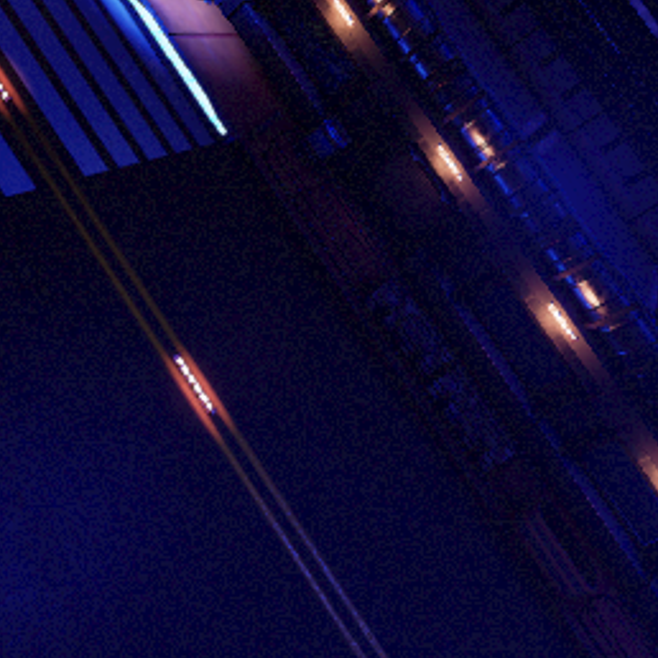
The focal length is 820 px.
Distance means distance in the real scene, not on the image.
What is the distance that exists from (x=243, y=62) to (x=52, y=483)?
1435 centimetres

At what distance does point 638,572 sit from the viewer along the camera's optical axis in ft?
77.3

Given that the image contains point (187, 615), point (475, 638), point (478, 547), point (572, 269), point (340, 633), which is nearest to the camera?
point (187, 615)

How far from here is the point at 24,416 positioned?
10961 millimetres

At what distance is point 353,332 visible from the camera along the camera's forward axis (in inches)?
765

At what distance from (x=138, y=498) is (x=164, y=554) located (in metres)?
0.84

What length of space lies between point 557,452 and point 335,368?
27.3 ft

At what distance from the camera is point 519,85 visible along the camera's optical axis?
18.4m

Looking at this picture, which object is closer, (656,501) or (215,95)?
(215,95)

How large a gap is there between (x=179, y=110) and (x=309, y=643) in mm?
11284

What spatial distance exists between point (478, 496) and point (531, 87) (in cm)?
989

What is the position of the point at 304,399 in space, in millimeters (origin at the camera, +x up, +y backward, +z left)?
(-1279, -16504, 544)

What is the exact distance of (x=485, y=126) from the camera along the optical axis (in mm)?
21038

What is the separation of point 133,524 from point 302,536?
145 inches

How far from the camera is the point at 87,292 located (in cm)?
1300

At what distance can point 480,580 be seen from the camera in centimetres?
1854

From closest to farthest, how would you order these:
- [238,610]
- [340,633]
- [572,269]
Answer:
[238,610]
[340,633]
[572,269]

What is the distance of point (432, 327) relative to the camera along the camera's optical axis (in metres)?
19.5

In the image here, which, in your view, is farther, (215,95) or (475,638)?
(215,95)

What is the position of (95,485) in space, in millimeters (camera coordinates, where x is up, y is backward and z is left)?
(-2094, -11430, 3261)

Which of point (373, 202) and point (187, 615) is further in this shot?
point (373, 202)

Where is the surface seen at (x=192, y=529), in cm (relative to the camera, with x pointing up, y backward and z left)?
(-288, -1253, 208)

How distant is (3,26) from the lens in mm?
14409
